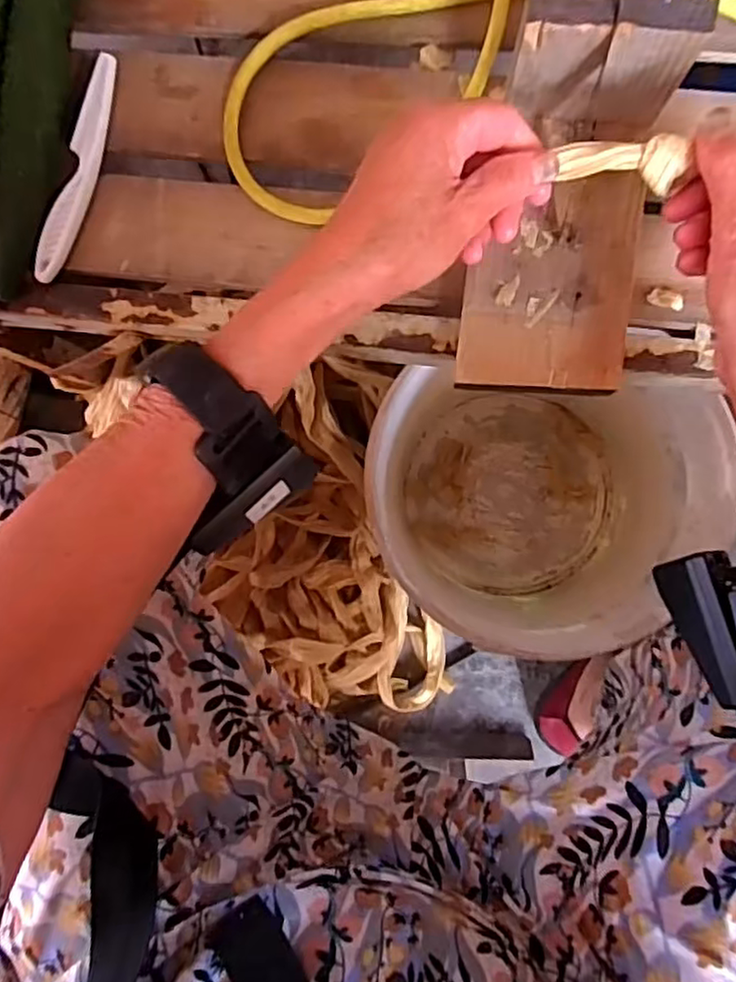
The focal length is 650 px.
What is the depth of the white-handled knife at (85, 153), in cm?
38.2
